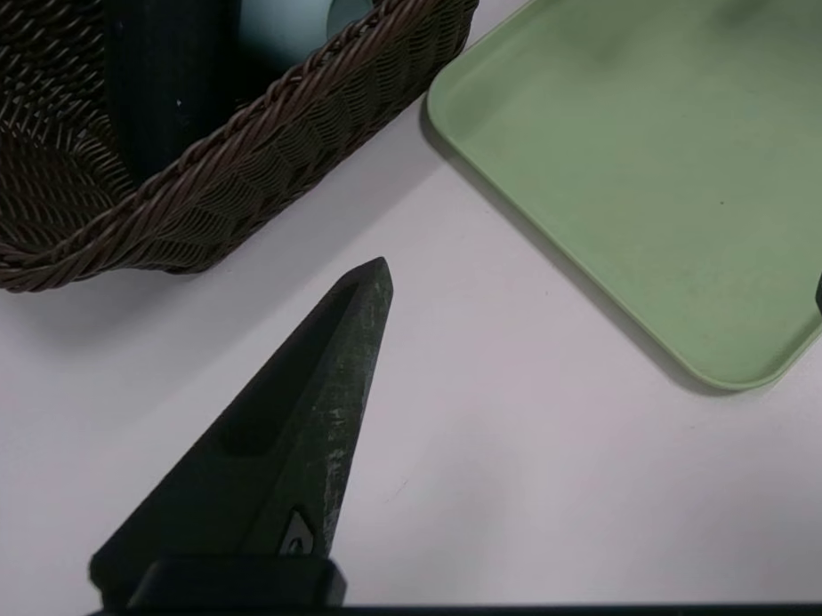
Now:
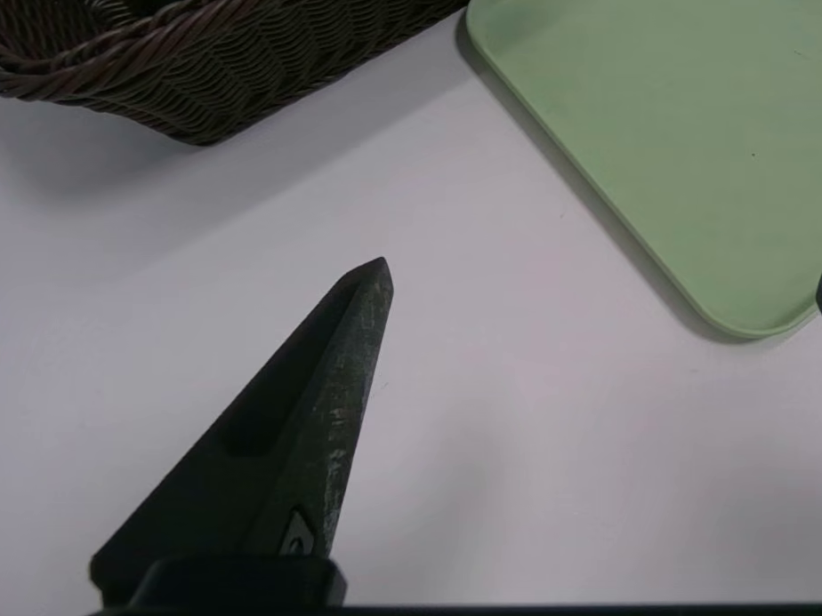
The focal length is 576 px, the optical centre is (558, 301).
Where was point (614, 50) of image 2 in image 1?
[573, 119]
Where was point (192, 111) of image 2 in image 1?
[184, 250]
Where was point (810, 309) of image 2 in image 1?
[790, 356]
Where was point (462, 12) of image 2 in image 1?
[422, 101]
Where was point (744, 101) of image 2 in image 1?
[703, 154]
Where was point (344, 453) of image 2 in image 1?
on the gripper
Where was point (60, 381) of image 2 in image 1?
[103, 521]
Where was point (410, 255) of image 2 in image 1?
[409, 352]
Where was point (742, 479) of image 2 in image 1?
[746, 526]
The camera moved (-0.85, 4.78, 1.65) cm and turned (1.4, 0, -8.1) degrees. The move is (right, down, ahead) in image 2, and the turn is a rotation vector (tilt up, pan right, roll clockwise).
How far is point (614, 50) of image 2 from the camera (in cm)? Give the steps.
Same point in image 1: (573, 119)
Lens distortion: small
With the camera's turn undone = (573, 119) rotated by (-1.4, 0, 8.1) degrees = (597, 138)
Parallax in y = 138 - 50 = 88 px
Pixels from centre = 138 - 301 = -163 px
Depth = (focal length * move down - pixels from centre * move ahead) / parallax = (576 * 4.78 - (-163) * 1.65) / 88 = (2753.28 - (-268.95)) / 88 = 3022.23 / 88 = 34.3 cm
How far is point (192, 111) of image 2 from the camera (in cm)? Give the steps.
Same point in image 1: (184, 250)
Lens distortion: small
With the camera's turn undone = (184, 250) rotated by (-1.4, 0, 8.1) degrees = (195, 212)
Parallax in y = 212 - 111 = 101 px
Pixels from centre = 212 - 301 = -89 px
Depth = (focal length * move down - pixels from centre * move ahead) / parallax = (576 * 4.78 - (-89) * 1.65) / 101 = (2753.28 - (-146.85)) / 101 = 2900.13 / 101 = 28.7 cm
